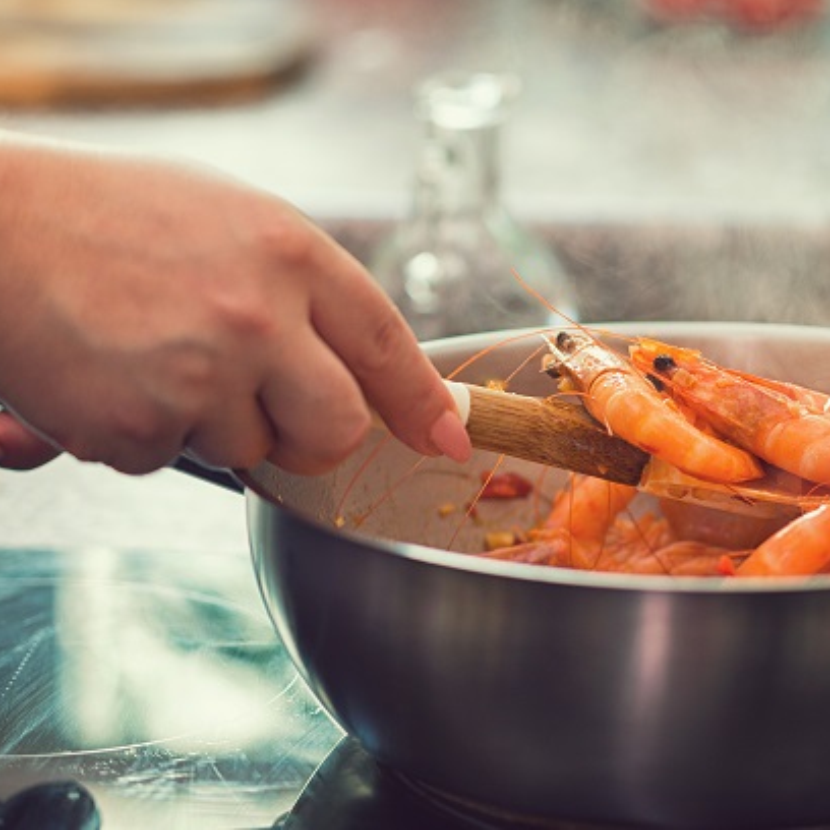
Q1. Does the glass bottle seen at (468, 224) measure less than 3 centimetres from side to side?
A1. no

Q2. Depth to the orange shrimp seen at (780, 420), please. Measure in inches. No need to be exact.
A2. 32 inches

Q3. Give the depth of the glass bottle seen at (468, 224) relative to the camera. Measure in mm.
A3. 1111 millimetres

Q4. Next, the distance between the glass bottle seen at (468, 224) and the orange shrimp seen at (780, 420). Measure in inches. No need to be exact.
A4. 12 inches

